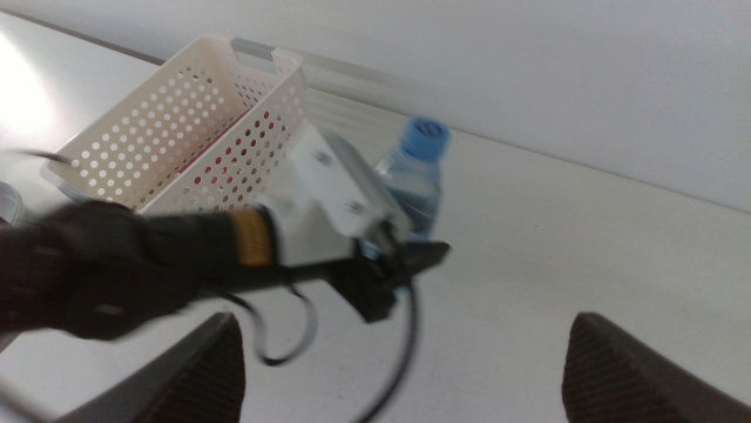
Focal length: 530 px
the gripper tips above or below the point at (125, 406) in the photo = Above.
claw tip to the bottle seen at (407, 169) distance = 26 cm.
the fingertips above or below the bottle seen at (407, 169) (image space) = Below.
